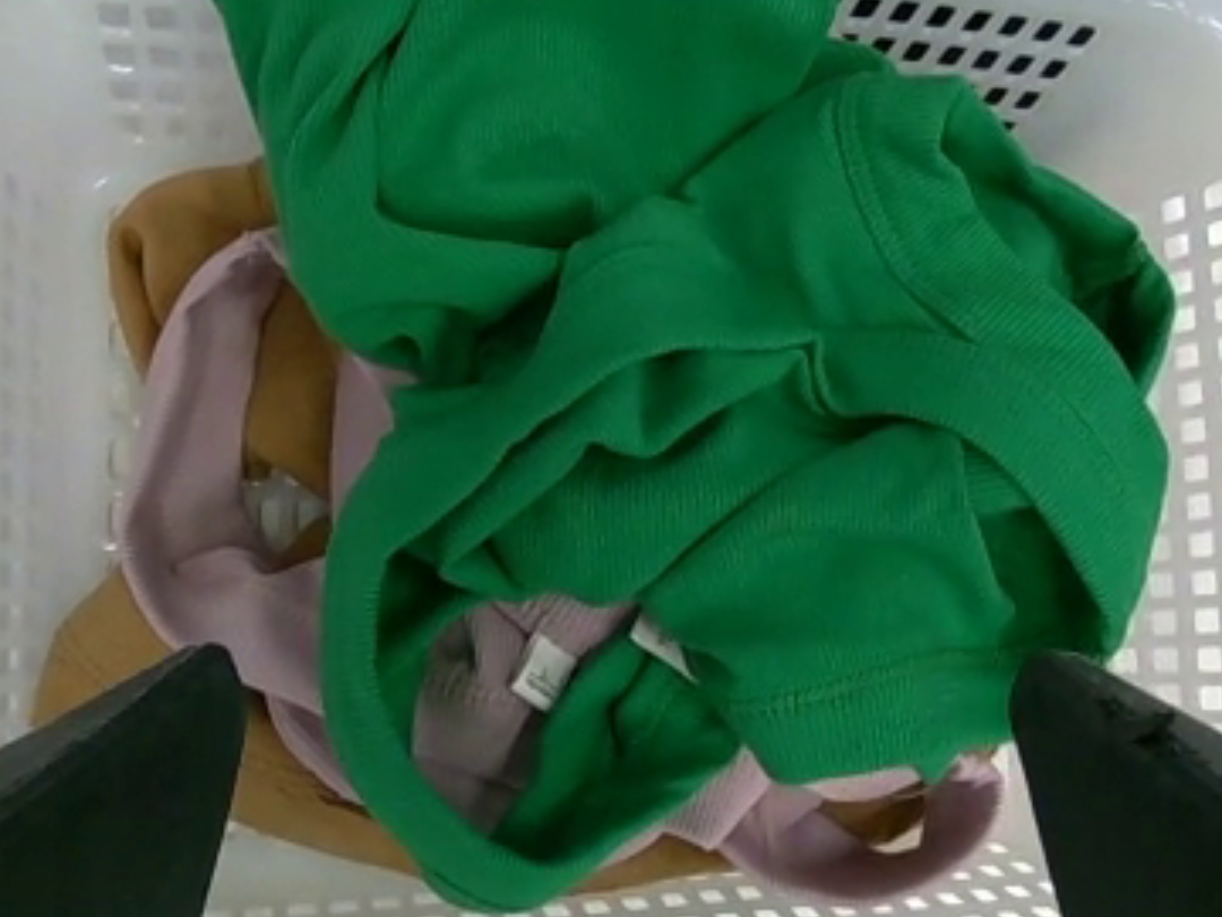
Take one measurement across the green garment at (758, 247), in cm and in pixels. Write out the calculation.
Real size ≈ 17.6 cm
Opposite edges: (332, 329), (1079, 186)
Size in pixels = √((1079 - 332)² + (329 - 186)²) = 761 px
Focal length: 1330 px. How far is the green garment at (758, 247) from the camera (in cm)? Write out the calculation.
Depth = focal length · real size / size in pixels = 1330 · 17.6 / 761 = 30.8 cm
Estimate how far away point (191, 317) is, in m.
0.309
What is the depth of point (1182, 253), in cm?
34.7
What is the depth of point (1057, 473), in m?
0.280
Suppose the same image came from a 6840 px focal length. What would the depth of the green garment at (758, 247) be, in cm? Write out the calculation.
Depth = focal length · real size / size in pixels = 6840 · 17.6 / 761 = 158.2 cm
